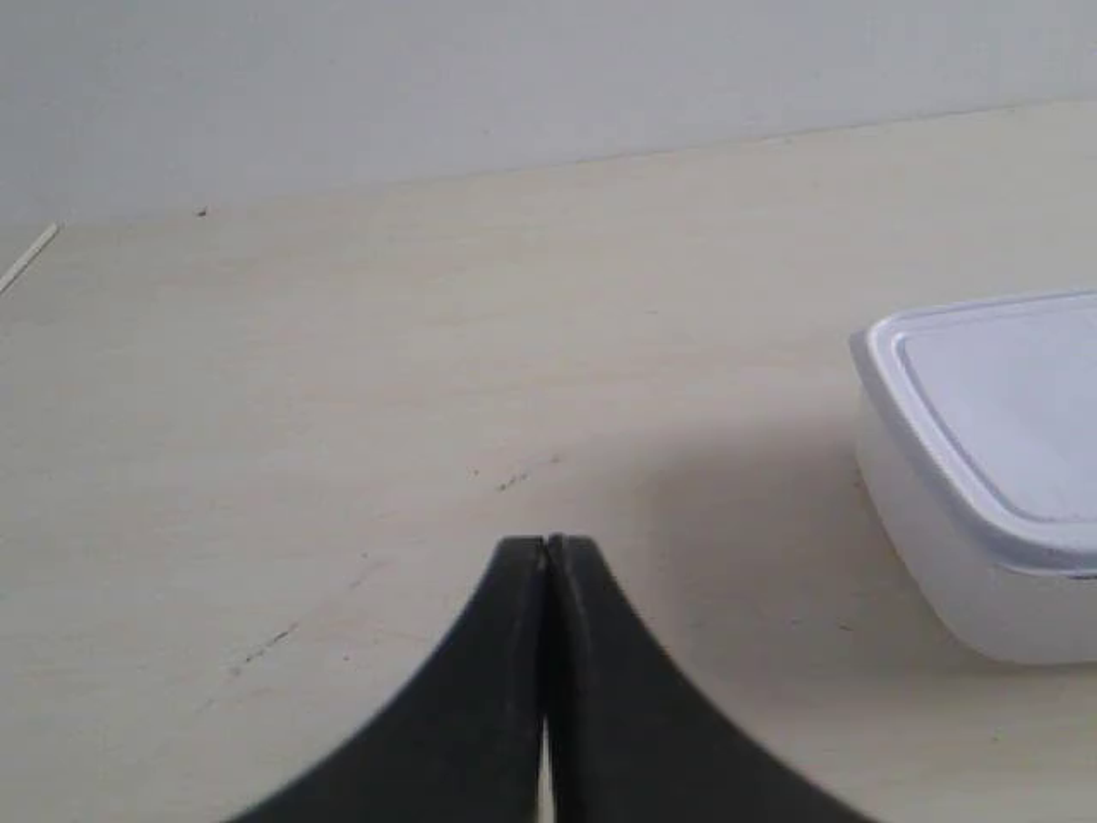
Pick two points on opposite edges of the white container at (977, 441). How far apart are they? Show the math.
Physical span: about 12.9 cm
Edge pixels: (974, 304), (974, 647)
Span in the image = 647 - 304 = 343 px
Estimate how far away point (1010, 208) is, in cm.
52.0
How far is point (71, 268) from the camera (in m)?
0.61
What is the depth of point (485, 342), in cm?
47.2
